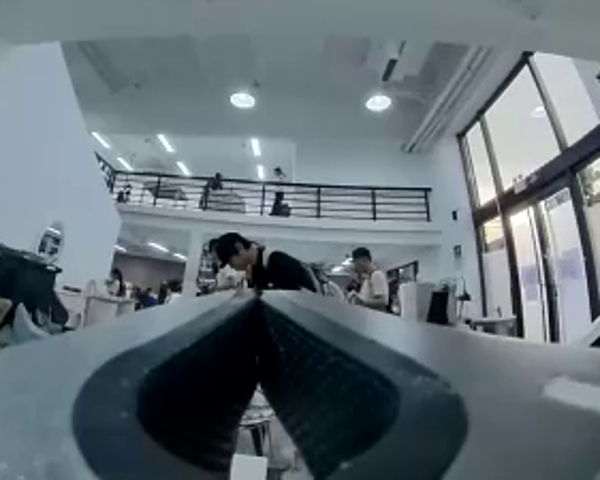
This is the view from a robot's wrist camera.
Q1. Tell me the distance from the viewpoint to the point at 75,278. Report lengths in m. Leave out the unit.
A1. 3.92

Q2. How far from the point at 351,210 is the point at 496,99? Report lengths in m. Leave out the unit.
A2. 3.61

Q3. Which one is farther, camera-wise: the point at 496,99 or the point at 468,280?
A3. point at 468,280

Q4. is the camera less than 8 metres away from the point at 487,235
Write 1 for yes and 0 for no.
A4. 1

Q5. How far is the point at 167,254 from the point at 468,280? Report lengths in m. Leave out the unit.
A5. 6.36

